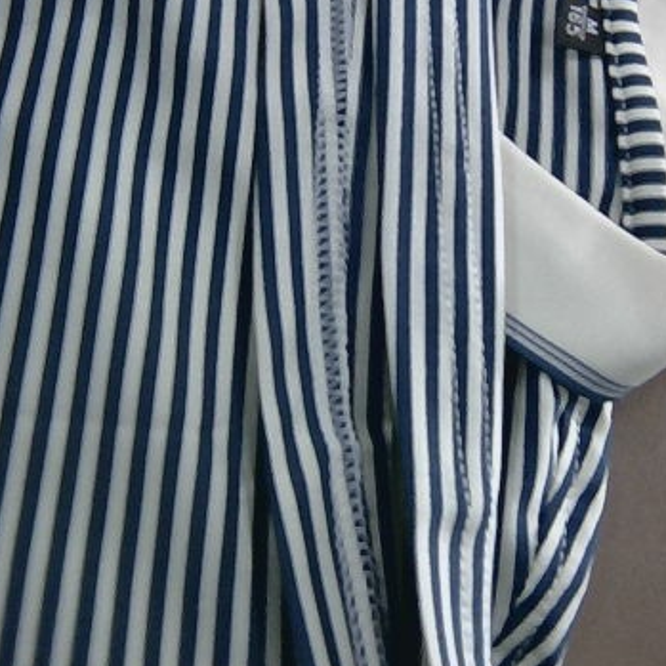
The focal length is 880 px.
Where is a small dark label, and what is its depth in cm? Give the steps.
Position in the image: (579, 23)
Endpoints: (580, 0), (580, 48)
Size in pixels = 48 - 0 = 48 px
Physical size ≈ 1.2 cm
Depth = focal length · physical size / size in pixels = 880 · 1.2 / 48 = 22.0 cm
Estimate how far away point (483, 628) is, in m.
0.171
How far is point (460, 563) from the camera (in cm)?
17.1
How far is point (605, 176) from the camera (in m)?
0.214
